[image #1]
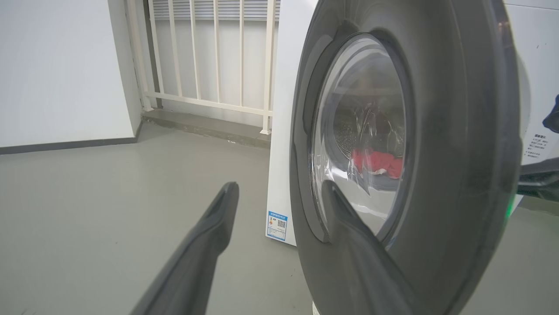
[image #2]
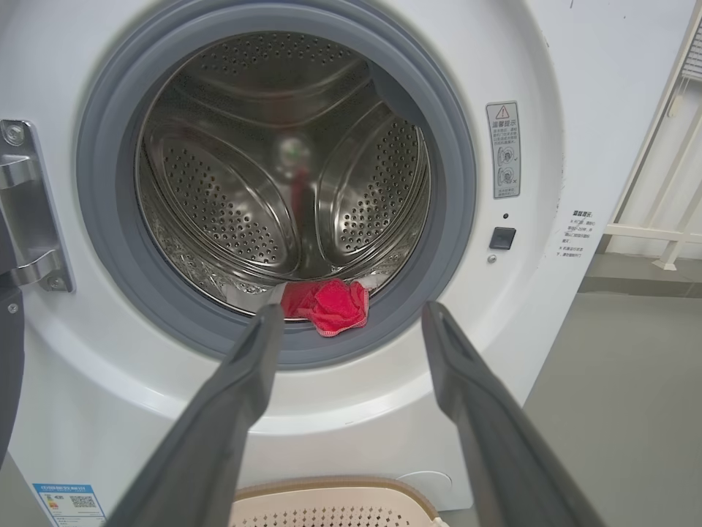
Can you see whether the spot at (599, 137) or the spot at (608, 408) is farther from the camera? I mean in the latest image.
The spot at (608, 408).
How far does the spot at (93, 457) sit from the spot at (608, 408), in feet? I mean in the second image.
Approx. 3.4 feet.
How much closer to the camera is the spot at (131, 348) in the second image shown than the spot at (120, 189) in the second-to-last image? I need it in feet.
2.1 feet.
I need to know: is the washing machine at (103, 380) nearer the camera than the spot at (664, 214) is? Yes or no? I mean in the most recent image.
Yes.
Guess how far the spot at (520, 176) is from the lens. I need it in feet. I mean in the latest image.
Approx. 1.1 feet.
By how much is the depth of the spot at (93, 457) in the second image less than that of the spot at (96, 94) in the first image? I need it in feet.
2.9 feet.
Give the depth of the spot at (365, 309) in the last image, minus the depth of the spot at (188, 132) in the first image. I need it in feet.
-4.2 feet.
